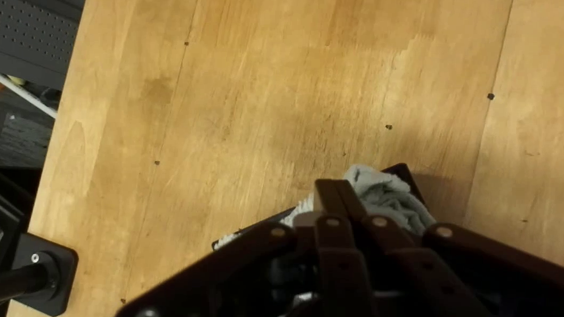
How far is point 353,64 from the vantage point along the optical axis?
38.5 cm

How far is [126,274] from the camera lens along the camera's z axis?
42.8 cm

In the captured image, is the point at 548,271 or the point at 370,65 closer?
the point at 548,271

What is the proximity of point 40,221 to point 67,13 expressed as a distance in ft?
2.679

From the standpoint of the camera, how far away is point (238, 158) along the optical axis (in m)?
0.406

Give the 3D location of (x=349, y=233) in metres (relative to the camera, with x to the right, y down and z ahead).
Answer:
(0.019, 0.022, 0.114)

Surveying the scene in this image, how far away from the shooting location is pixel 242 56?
1.360 feet

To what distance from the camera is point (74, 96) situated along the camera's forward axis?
46.2 centimetres

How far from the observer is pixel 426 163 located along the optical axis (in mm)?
362

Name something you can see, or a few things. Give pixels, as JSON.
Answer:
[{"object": "box", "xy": [401, 171]}, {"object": "cloth", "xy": [383, 191]}]

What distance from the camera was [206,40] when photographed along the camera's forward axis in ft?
1.400

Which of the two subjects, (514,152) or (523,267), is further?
(514,152)

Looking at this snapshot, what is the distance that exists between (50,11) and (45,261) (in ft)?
2.912

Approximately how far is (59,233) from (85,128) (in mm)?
129

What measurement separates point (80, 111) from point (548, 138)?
48.2 centimetres

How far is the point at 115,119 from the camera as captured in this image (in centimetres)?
44.6

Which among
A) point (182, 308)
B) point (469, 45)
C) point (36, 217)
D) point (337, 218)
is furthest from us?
point (36, 217)

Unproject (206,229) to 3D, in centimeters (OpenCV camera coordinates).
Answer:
(-8.0, 7.5, 40.9)
